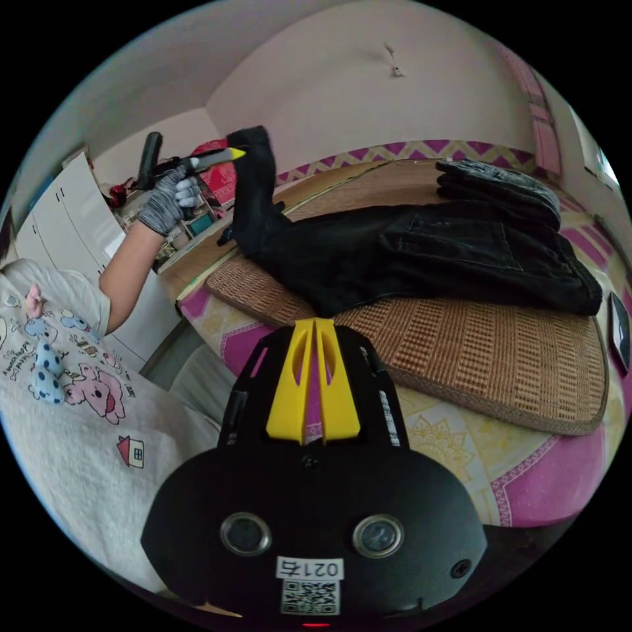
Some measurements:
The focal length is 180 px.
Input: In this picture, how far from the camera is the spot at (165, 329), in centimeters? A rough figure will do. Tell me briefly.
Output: 254 centimetres, roughly.
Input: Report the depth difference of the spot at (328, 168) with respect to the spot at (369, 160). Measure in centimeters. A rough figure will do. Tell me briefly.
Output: 45 centimetres behind.
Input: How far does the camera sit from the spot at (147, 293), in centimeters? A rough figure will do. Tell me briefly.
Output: Maybe 222 centimetres.
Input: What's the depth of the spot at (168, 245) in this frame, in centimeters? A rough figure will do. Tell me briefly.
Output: Around 266 centimetres.
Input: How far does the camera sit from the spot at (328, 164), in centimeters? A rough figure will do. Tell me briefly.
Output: 230 centimetres, roughly.
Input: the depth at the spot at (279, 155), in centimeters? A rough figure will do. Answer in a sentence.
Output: The depth is 254 centimetres.
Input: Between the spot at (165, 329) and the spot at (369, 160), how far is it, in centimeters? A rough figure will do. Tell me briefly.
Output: Approximately 405 centimetres.
